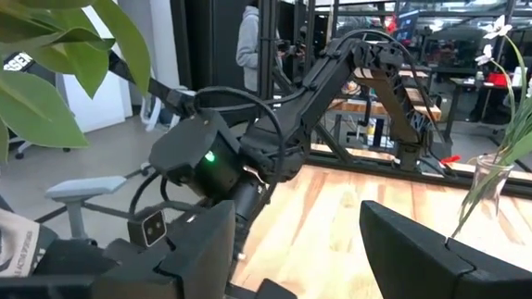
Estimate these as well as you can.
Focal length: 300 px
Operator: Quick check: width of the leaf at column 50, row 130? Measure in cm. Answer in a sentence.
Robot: The leaf at column 50, row 130 is approximately 1.7 cm in width.
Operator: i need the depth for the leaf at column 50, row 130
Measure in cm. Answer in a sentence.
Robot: From the look of it, the leaf at column 50, row 130 is 8.9 cm from the camera.
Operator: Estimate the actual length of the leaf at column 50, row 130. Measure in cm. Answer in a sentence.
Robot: In real life, the leaf at column 50, row 130 is about 2.6 cm long.
